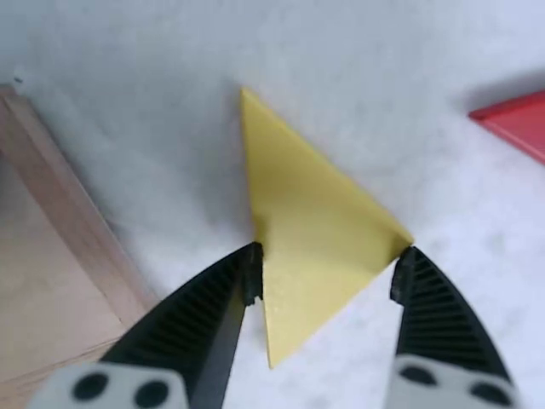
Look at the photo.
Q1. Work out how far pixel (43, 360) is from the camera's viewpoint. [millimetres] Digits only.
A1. 136

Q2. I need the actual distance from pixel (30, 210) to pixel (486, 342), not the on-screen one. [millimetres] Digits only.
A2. 127

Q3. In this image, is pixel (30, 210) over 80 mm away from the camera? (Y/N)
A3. Y

